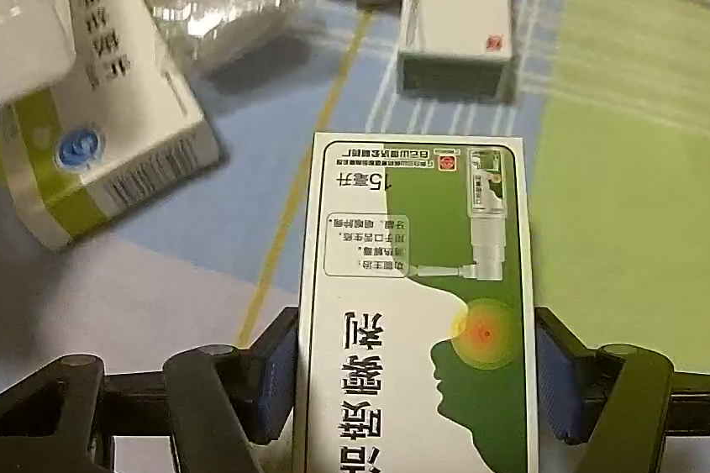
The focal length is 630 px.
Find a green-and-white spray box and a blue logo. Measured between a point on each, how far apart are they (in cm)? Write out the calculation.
Green-and-white spray box: pixel (417, 334), depth ≈ 12.8 cm
Blue logo: pixel (81, 149), depth ≈ 18.1 cm
Offset in the image plane ≈ 11.5 cm
Depth offset = 18.1 - 12.8 = 5.3 cm
Distance = √(offset in the image plane² + depth offset²) = √(11.5² + 5.3²) = 12.7 cm
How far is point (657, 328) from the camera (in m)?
0.189
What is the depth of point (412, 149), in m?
0.148
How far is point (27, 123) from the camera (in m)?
0.185
